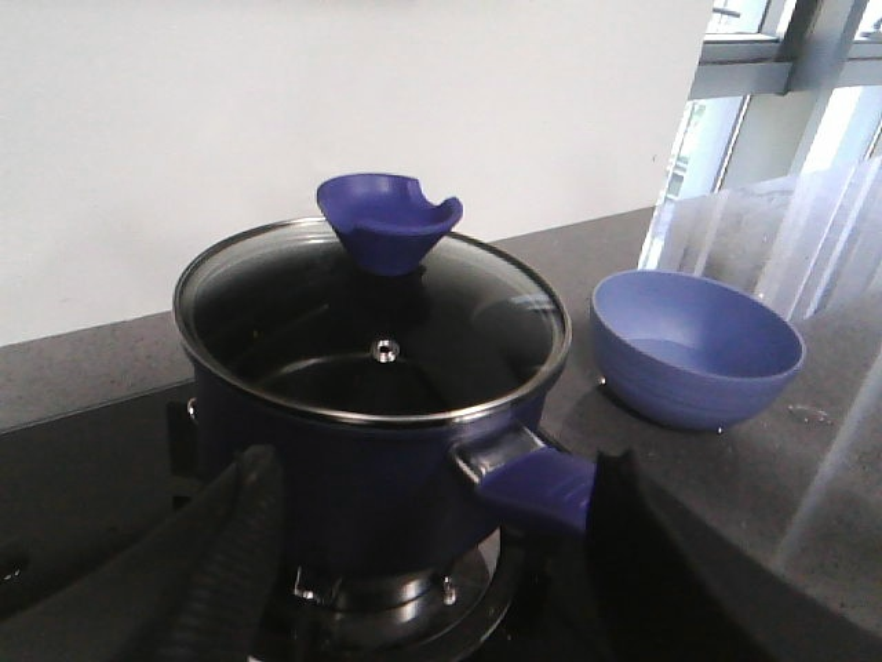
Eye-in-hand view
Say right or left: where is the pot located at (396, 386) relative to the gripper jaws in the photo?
Left.
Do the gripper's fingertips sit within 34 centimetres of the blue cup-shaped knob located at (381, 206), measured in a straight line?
Yes.
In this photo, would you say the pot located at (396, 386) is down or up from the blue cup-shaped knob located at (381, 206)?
Down.
